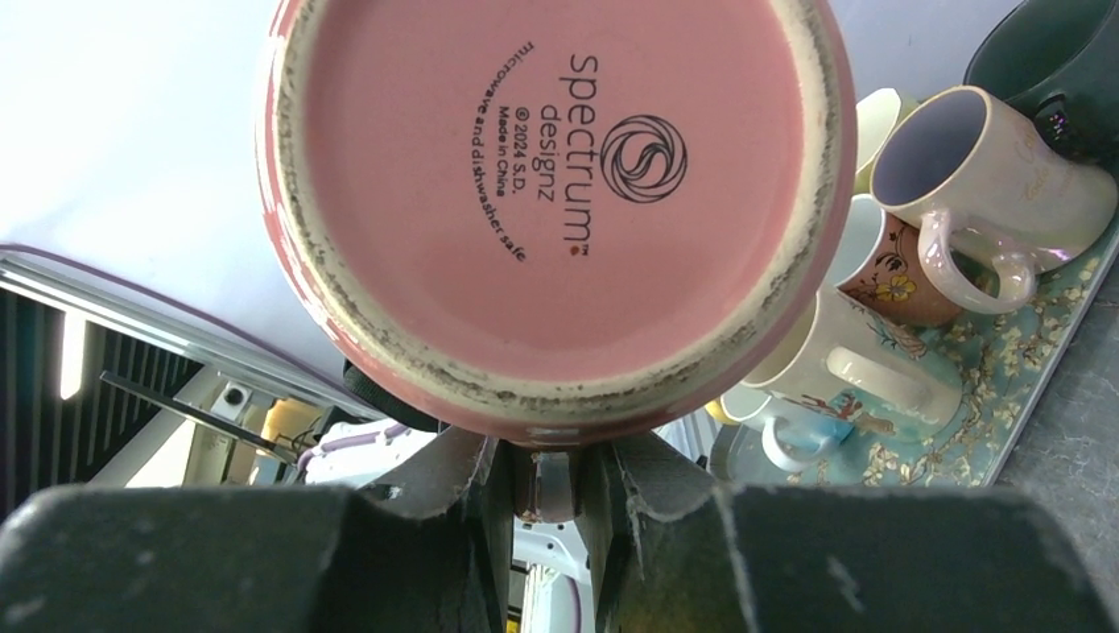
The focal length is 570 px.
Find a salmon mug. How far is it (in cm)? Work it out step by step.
Position in the image: (519, 150)
Edges: (267, 224), (842, 224)
Size in pixels = 842 - 267 = 575 px
Actual size ≈ 7.6 cm
Depth = focal length × actual size / size in pixels = 570 × 7.6 / 575 = 7.5 cm
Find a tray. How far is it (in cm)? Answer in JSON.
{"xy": [1004, 348], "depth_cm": 38.6}
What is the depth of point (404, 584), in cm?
4.4
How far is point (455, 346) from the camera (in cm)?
7.5
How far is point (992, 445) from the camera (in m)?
0.367
